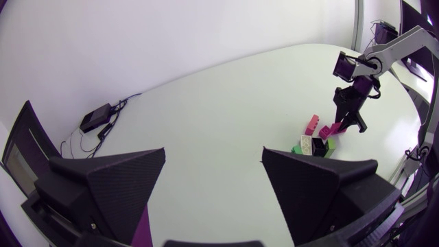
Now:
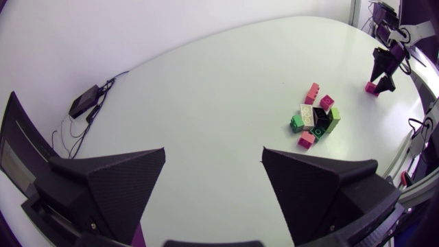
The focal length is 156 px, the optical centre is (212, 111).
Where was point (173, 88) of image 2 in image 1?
[185, 116]
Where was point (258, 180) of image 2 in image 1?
[260, 202]
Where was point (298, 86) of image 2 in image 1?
[299, 118]
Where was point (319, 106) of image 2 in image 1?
[318, 136]
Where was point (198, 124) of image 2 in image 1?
[208, 151]
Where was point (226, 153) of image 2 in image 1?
[233, 178]
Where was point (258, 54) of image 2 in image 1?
[264, 86]
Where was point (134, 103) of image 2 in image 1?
[147, 126]
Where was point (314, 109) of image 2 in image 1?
[313, 139]
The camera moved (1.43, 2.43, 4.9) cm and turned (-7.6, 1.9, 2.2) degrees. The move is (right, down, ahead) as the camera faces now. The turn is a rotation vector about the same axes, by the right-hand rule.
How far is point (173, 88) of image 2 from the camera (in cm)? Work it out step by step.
Same point in image 1: (185, 116)
Lens distortion: small
Corrected for the turn = (185, 116) rotated by (7.6, -1.9, -2.2) degrees = (179, 96)
Shift in y = 96 - 88 = 8 px, too small to triangulate
Depth by eye ≈ 54.4 cm
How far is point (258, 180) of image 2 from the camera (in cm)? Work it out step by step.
Same point in image 1: (260, 202)
Lens distortion: too large to triangulate
Depth by eye ≈ 29.5 cm
